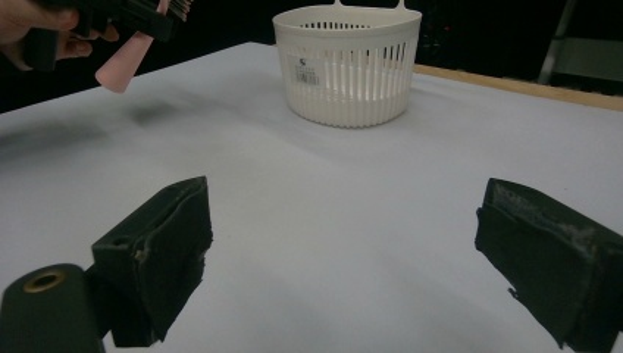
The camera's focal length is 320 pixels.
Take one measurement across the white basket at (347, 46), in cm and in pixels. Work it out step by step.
Real size ~ 13.8 cm
Edges: (281, 63), (413, 63)
Size in the image = 413 - 281 = 132 px
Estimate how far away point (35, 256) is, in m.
0.227
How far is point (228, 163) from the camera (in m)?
0.305
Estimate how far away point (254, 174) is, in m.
0.289
